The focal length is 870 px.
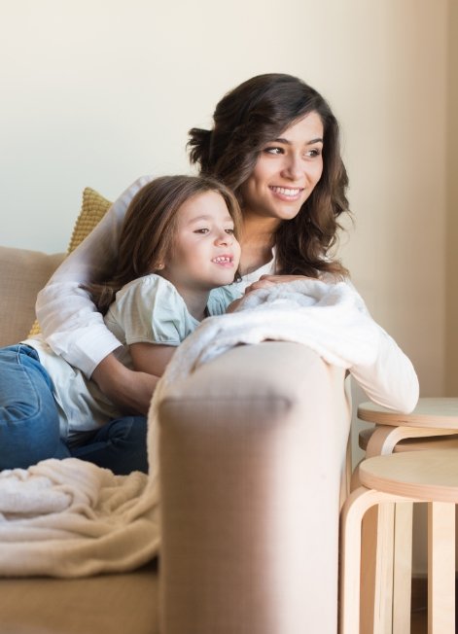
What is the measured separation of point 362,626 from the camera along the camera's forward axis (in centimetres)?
149

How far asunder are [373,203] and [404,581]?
1035 millimetres

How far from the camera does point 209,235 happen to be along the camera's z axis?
5.56ft

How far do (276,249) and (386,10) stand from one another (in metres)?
0.77

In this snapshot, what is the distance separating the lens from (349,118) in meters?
2.33

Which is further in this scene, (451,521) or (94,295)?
(94,295)

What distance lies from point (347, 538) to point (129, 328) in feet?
1.79

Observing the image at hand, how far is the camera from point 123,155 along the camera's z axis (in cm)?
246

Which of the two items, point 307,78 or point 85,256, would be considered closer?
point 85,256

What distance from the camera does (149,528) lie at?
0.97 metres

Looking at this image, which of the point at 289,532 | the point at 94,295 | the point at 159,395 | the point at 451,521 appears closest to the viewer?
the point at 289,532

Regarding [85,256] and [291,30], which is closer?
[85,256]

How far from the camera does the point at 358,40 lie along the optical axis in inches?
91.6

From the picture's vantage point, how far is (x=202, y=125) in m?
2.41

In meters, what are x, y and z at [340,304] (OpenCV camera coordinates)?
(0.16, -0.02, 1.21)

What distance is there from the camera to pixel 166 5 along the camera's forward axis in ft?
7.95

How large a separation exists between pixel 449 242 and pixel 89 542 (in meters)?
1.60

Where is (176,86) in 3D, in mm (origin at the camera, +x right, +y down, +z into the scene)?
(-147, -645, 2430)

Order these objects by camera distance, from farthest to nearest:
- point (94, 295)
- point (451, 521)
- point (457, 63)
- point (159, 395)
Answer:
point (457, 63) > point (94, 295) > point (451, 521) > point (159, 395)

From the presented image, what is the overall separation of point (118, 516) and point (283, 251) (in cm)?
111

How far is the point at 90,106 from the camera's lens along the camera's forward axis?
2469 millimetres

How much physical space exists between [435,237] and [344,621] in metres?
1.29

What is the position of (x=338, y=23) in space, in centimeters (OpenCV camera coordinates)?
(29, -79, 233)
